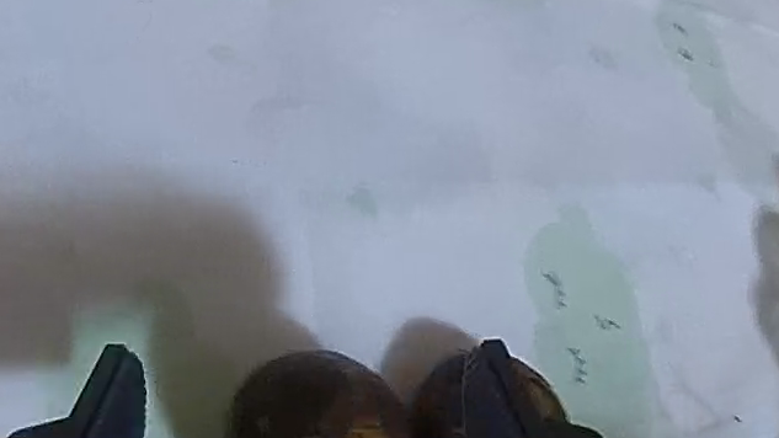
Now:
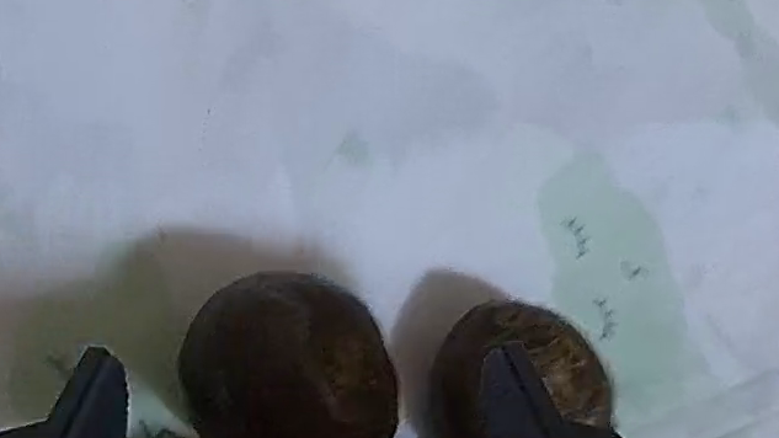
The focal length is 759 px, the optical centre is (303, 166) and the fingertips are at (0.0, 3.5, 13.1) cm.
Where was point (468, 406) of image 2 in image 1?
[443, 433]
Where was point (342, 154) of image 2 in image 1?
[352, 204]
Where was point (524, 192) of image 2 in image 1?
[512, 246]
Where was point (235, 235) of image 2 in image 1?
[252, 275]
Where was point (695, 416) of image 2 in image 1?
out of view
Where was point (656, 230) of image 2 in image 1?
[629, 286]
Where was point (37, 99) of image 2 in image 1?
[75, 134]
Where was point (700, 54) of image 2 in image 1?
[680, 120]
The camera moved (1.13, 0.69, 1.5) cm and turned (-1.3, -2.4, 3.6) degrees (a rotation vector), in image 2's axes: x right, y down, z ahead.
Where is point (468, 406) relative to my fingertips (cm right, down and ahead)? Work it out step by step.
Same point in image 1: (443, 433)
Lens distortion: too large to triangulate
Estimated depth ≈ 13.9 cm
Right of the camera ≈ 3.2 cm
Down from the camera ≈ 4.6 cm
From the fingertips = (right, down, depth) - fingertips = (3.2, 4.6, 13.9) - (0.0, 3.5, 13.1) = (3.2, 1.1, 0.8) cm
Would closing now pinch that exact spot? maybe
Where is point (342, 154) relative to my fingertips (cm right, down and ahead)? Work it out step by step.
Same point in image 1: (352, 204)
Lens distortion: small
Without the rotation = (352, 204) rotated by (1.3, 2.4, -3.6) degrees = (386, 183)
Disparity in x = 386 - 342 = 44 px
Pixels from centre = 386 - 303 = 83 px
Depth = (focal length × move right - pixels from centre × move ahead) / disparity = (759 × 1.13 - 83 × 1.5) / 44 = (857.67 - 124.5) / 44 = 733.17 / 44 = 16.7 cm
Right of the camera = (x - centre x) × depth / focal length = (342 - 303) × 16.7 / 759 = 0.9 cm
Down from the camera = (y - centre y) × depth / focal length = (154 - 166) × 16.7 / 759 = -0.3 cm
From the fingertips = (right, down, depth) - fingertips = (0.9, -0.3, 16.7) - (0.0, 3.5, 13.1) = (0.9, -3.8, 3.6) cm
Would closing now pinch that exact spot? no
